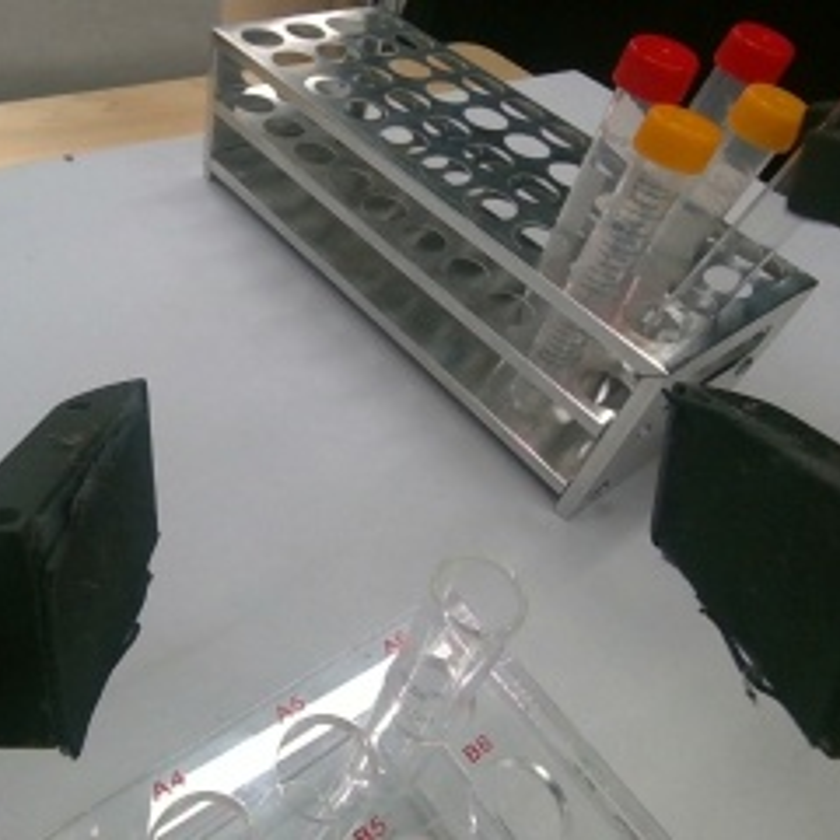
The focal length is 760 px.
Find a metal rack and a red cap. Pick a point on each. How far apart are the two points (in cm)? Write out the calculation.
Metal rack: pixel (397, 162), depth ≈ 27.2 cm
Red cap: pixel (656, 71), depth ≈ 21.5 cm
Difference in the image plane ≈ 6.9 cm
Depth difference = 27.2 - 21.5 = 5.7 cm
Distance = √(difference in the image plane² + depth difference²) = √(6.9² + 5.7²) = 8.9 cm
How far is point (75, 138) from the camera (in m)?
0.42
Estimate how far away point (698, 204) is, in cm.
25.0
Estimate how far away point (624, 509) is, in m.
0.28
